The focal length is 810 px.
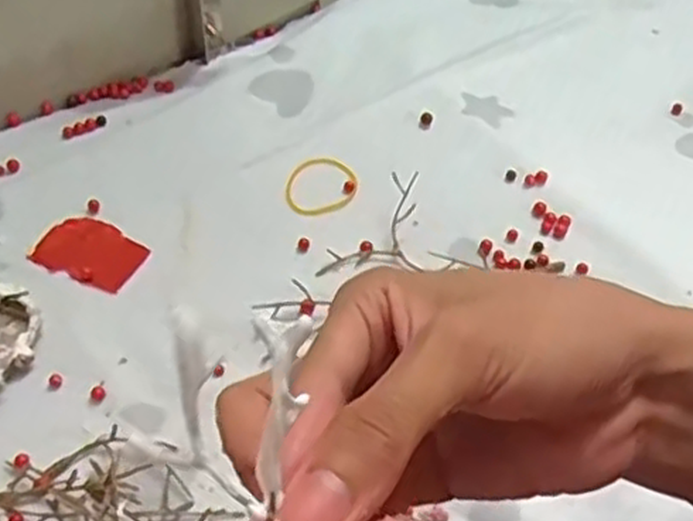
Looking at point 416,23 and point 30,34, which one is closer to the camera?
point 30,34

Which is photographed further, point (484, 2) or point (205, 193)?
point (484, 2)

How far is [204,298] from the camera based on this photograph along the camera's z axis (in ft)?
1.49

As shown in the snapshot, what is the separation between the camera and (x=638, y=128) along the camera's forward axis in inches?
23.08

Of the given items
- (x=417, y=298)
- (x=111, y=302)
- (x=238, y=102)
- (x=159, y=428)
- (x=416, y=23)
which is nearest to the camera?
(x=417, y=298)

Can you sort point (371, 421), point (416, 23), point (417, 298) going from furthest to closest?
point (416, 23), point (417, 298), point (371, 421)

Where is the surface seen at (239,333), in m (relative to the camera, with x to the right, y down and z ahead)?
(-0.058, 0.039, 0.438)

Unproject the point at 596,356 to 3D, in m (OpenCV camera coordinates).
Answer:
(0.064, 0.024, 0.207)

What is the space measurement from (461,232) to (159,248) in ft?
0.60

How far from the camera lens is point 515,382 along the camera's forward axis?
0.20 meters

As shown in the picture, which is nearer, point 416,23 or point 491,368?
point 491,368

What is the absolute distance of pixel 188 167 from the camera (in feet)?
1.70

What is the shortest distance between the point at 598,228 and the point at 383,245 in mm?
135

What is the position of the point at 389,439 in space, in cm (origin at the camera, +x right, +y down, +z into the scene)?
(1.0, 4.1, 18.4)

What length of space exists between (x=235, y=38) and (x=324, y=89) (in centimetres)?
12.0

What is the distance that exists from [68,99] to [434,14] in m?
0.29

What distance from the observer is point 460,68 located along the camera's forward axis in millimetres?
612

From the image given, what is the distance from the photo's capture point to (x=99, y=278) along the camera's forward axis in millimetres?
460

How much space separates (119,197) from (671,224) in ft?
1.12

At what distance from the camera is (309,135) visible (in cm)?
55.1

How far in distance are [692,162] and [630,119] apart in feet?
0.18

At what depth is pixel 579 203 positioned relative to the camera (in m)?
0.51

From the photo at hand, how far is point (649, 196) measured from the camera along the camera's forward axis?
530 millimetres
